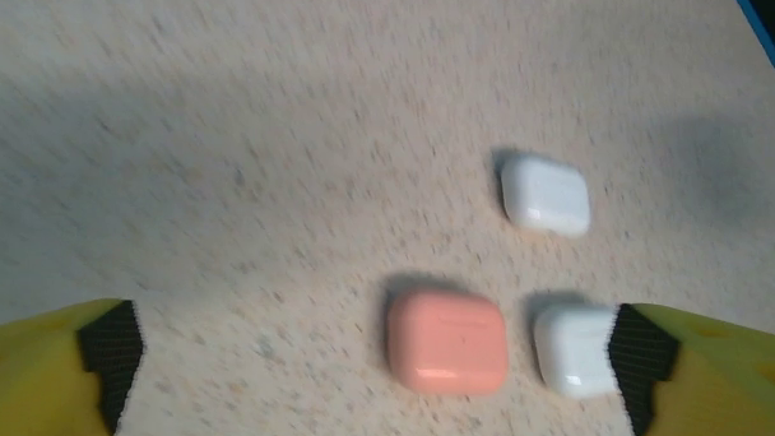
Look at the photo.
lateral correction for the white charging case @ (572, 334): right
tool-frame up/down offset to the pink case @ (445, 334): down 9.7 centimeters
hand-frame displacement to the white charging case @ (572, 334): right 10.0 centimeters, then down 12.5 centimeters, then forward 11.3 centimeters
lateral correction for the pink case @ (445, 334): right
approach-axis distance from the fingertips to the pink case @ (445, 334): 8.7 centimeters
